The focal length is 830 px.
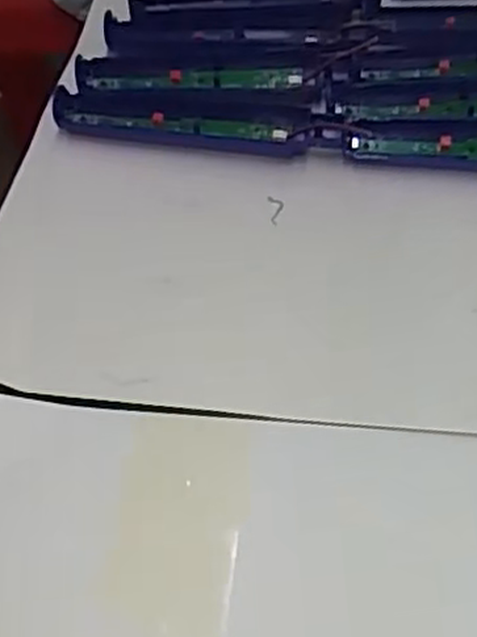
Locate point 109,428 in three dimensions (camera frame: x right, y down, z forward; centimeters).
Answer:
(-6.1, 5.3, 39.8)

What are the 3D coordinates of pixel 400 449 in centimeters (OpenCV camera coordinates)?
(7.6, 6.2, 38.7)

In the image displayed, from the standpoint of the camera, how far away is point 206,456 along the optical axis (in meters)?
0.389

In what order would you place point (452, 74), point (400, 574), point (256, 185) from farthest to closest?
1. point (452, 74)
2. point (256, 185)
3. point (400, 574)

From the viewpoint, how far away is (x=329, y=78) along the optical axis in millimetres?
540

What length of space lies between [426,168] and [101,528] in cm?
28.7

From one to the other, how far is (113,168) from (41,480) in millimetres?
204

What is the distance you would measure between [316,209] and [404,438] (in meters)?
0.157

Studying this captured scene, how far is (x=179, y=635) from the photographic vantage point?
0.347 m

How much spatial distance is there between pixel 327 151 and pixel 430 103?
0.083 m

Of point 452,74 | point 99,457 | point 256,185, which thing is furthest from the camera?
point 452,74

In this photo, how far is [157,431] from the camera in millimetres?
397

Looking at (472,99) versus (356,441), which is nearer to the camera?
(356,441)

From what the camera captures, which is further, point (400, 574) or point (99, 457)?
point (99, 457)

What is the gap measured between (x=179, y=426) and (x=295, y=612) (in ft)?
0.337

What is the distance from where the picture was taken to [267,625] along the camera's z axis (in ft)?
1.142

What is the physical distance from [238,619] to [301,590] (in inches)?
1.17

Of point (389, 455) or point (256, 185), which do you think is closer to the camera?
point (389, 455)

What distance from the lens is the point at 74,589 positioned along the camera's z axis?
35.6cm

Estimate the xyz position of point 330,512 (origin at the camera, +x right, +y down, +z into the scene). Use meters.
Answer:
(0.042, 0.088, 0.371)

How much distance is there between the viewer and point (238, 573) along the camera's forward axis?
1.186 feet

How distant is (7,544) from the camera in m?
0.365

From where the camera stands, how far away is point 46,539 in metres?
0.368
